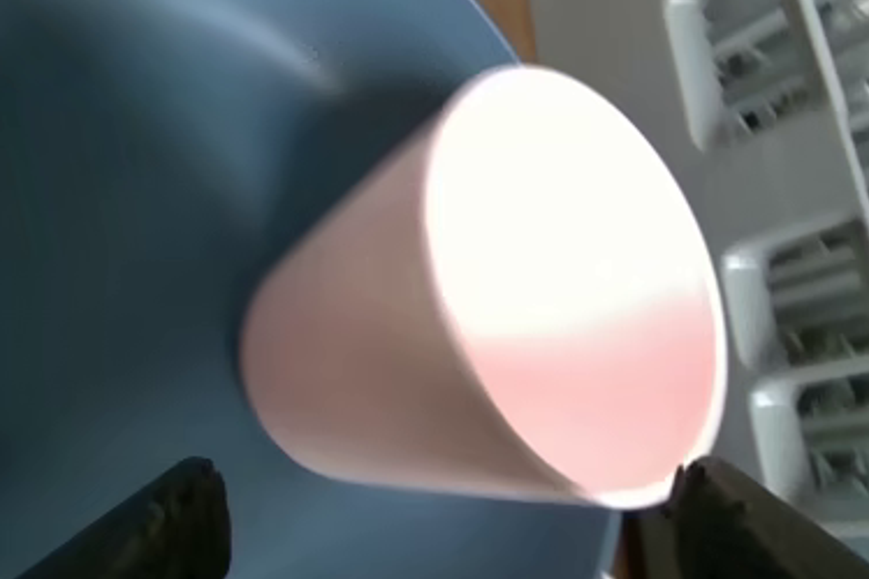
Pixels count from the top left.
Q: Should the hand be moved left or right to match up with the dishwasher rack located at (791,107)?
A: Right
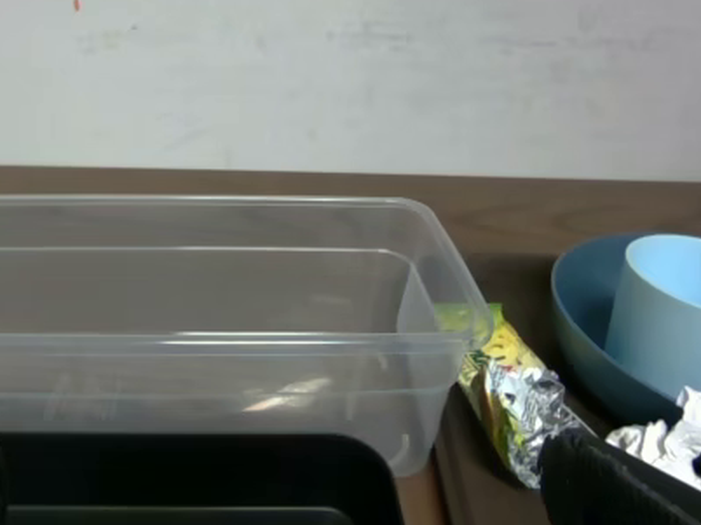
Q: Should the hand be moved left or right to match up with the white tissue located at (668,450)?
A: Right
